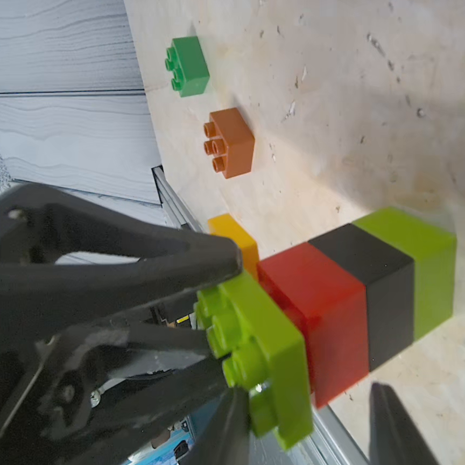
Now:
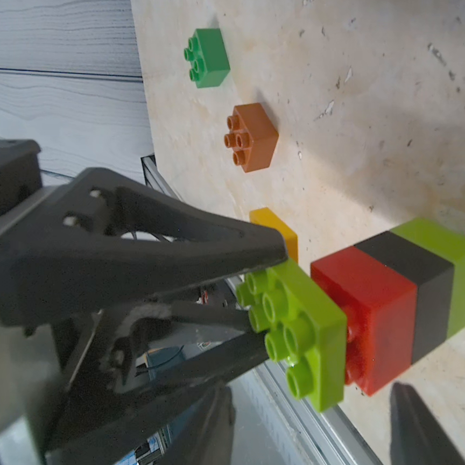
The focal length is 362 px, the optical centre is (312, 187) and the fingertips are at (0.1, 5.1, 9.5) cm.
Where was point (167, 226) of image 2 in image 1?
[110, 244]
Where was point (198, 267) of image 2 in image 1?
[120, 291]
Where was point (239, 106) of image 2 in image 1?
[215, 113]
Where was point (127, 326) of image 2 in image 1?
[79, 357]
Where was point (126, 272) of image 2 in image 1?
[27, 305]
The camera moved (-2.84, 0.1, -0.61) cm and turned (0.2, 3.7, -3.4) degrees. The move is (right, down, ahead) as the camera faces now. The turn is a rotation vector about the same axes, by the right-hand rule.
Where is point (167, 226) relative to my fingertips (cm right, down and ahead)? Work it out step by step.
In image 1: (110, 244)
Lens distortion: small
Without the rotation = (110, 244) rotated by (-0.2, -3.7, 3.4) degrees = (75, 234)
Parallax in x = 75 - 167 = -92 px
Pixels from centre = 75 - 312 = -237 px
Depth = (focal length * move right - pixels from centre * move ahead) / parallax = (362 * (-2.84) - (-237) * (-0.61)) / (-92) = (-1028.08 - 144.57) / (-92) = -1172.65 / (-92) = 12.7 cm
Right of the camera = (x - centre x) * depth / focal length = (167 - 312) * 12.7 / 362 = -5.1 cm
Down from the camera = (y - centre y) * depth / focal length = (226 - 187) * 12.7 / 362 = 1.4 cm
Offset = (right, down, depth) - fingertips = (-5.1, 1.4, 12.7) - (0.1, 5.1, 9.5) = (-5.2, -3.7, 3.2) cm
Would the fingertips close on that exact spot? no
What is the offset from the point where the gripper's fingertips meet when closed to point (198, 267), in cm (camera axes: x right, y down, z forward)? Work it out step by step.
In image 1: (120, 291)
Lens distortion: small
Without the rotation = (120, 291) rotated by (-0.2, -3.7, 3.4) degrees = (83, 284)
Parallax in x = 83 - 198 = -115 px
Pixels from centre = 83 - 312 = -229 px
Depth = (focal length * move right - pixels from centre * move ahead) / parallax = (362 * (-2.84) - (-229) * (-0.61)) / (-115) = (-1028.08 - 139.69) / (-115) = -1167.77 / (-115) = 10.2 cm
Right of the camera ~ -3.2 cm
Down from the camera ~ 2.1 cm
Offset = (right, down, depth) - fingertips = (-3.2, 2.1, 10.2) - (0.1, 5.1, 9.5) = (-3.3, -3.0, 0.7) cm
Would the fingertips close on that exact spot? no
